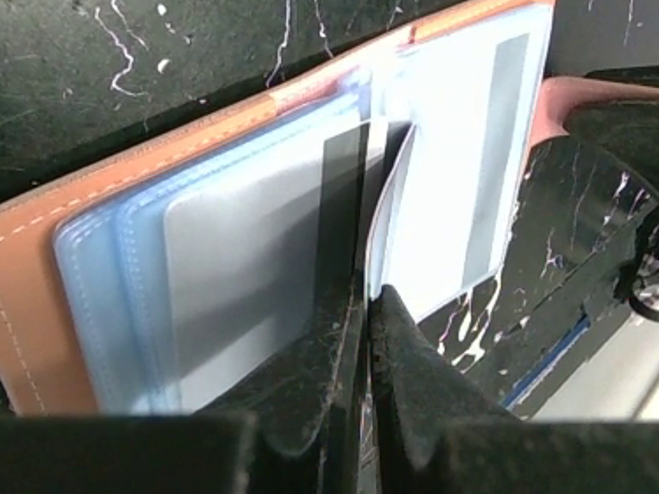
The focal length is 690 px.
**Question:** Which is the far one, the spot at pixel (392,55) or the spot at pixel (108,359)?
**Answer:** spot at pixel (392,55)

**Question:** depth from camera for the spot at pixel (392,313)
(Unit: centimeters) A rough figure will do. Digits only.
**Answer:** 12

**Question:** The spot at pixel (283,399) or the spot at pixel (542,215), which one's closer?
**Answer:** spot at pixel (283,399)

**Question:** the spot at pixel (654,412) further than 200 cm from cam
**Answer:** no

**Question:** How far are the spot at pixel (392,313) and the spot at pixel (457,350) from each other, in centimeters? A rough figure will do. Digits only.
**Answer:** 17

